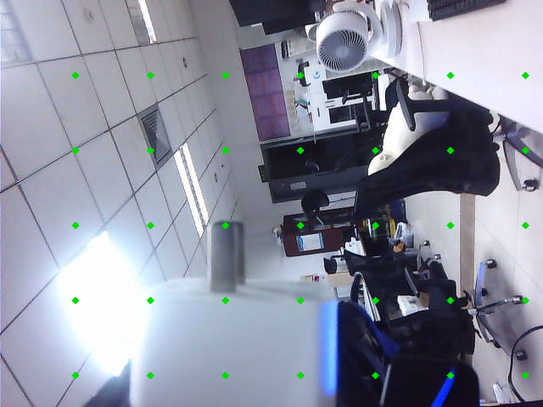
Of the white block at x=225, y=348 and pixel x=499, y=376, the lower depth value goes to the white block at x=225, y=348.
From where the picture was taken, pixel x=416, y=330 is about 7.8 ft away.
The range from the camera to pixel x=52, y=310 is 7.2 ft.
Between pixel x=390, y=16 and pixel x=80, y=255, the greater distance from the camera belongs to pixel x=80, y=255.
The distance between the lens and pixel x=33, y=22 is 7.9 ft.
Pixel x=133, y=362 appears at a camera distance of 0.3 ft.
